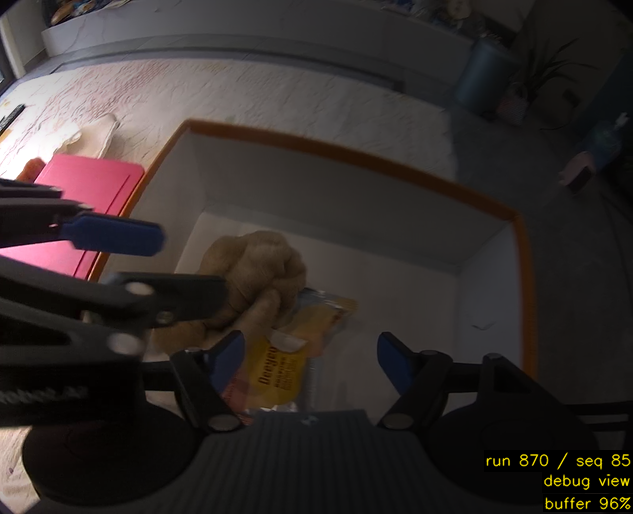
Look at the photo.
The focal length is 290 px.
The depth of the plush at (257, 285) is 19.2 cm.
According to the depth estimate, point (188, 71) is 41.1 cm from the camera.
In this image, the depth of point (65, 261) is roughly 13.6 cm.
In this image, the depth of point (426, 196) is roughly 22.4 cm.
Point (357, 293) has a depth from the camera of 27.7 cm.
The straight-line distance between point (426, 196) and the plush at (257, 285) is 14.9 cm.
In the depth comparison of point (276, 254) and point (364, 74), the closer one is point (276, 254).
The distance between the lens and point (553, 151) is 124.8 cm.
